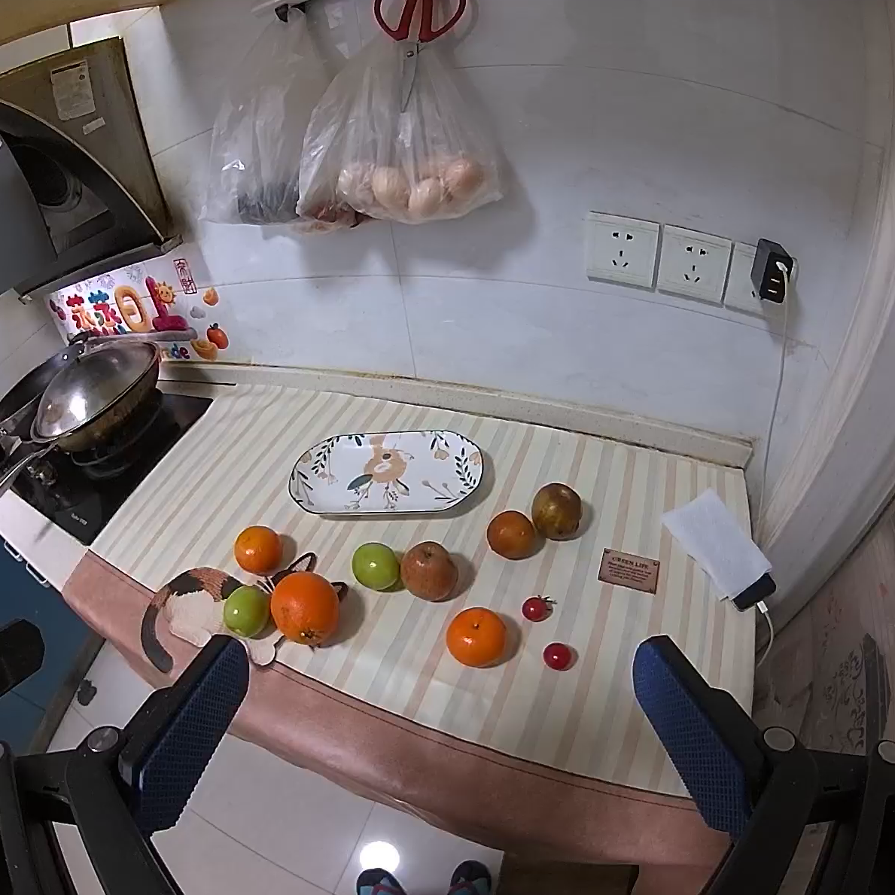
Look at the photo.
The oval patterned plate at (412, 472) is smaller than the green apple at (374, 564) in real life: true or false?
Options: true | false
false
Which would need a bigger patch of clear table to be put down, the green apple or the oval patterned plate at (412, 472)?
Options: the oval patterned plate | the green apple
the oval patterned plate
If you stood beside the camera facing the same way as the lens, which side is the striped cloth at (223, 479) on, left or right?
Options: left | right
left
